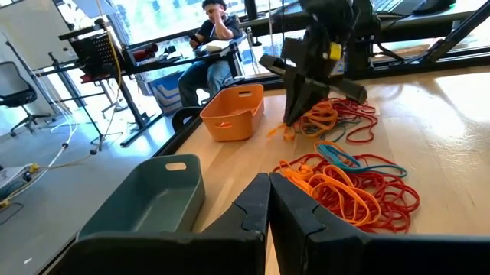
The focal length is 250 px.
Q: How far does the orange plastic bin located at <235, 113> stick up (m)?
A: 0.056 metres.
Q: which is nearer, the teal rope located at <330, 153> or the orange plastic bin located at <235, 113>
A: The teal rope.
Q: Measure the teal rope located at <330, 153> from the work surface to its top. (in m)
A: 0.019 metres.
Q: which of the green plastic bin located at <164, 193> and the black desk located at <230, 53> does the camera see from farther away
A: The black desk.
